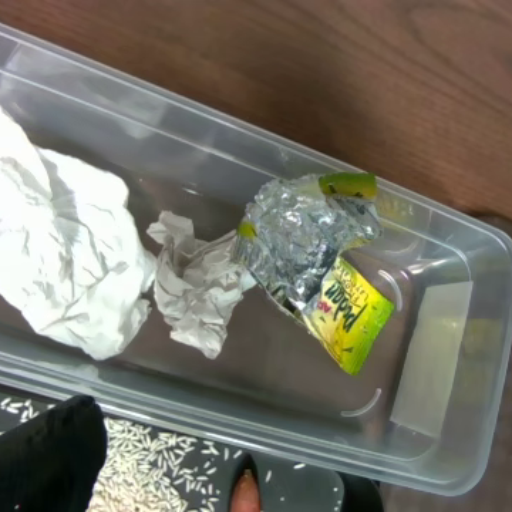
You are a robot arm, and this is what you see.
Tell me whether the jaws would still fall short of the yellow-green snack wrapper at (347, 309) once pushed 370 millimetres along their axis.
no

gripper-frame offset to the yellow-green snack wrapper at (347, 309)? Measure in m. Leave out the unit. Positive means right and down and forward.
(0.018, 0.088, 0.180)

